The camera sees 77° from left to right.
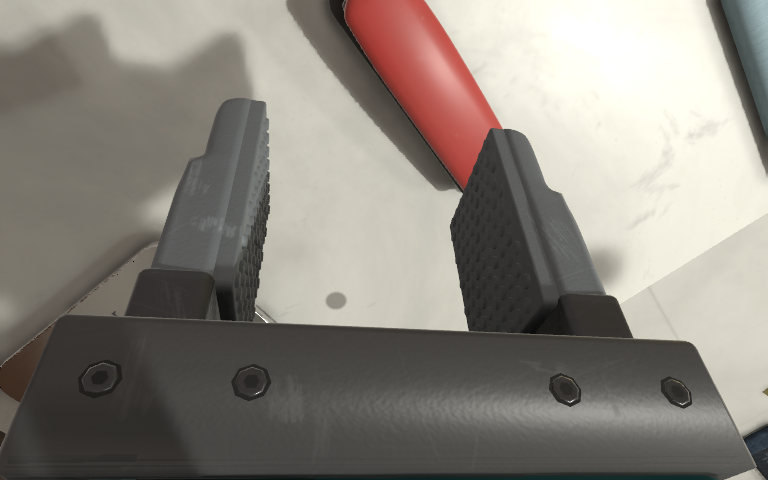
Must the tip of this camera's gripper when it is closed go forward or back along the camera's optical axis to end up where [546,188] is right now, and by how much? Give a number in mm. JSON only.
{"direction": "back", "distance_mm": 23}

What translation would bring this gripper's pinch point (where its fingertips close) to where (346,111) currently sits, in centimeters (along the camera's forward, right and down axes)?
(15.1, -1.8, -5.7)

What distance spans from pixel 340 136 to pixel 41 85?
0.16m

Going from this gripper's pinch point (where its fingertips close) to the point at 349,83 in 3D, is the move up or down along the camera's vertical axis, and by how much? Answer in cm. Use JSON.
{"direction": "up", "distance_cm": 7.1}

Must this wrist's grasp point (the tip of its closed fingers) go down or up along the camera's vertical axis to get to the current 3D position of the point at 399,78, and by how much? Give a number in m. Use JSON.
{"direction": "up", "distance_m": 0.055}

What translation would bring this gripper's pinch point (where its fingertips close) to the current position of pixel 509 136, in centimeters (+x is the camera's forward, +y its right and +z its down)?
(-1.3, 3.4, -0.7)

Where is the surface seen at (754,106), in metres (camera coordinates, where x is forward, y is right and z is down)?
(0.308, 0.238, -0.086)

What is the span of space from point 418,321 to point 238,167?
275mm

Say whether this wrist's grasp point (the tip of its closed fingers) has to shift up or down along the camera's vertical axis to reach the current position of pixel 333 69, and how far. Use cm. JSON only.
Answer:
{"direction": "up", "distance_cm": 7.7}

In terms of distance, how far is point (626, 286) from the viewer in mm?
362

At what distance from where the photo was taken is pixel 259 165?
0.10 metres

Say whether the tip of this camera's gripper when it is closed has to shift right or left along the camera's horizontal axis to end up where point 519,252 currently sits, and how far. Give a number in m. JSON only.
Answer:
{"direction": "right", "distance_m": 0.031}

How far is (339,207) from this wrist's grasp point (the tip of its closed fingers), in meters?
0.18

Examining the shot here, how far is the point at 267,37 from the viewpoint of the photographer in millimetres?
259

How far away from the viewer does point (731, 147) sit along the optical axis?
0.32 metres

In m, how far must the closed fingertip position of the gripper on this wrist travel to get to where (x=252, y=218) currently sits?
0.04

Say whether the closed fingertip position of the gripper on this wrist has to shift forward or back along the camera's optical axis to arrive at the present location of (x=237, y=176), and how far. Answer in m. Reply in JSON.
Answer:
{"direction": "back", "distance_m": 0.036}

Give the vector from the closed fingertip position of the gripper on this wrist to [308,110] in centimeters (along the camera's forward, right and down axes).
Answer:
(14.8, -4.0, -5.7)

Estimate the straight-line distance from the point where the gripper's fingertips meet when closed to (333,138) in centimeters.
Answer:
16.5

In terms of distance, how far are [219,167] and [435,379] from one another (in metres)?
0.06
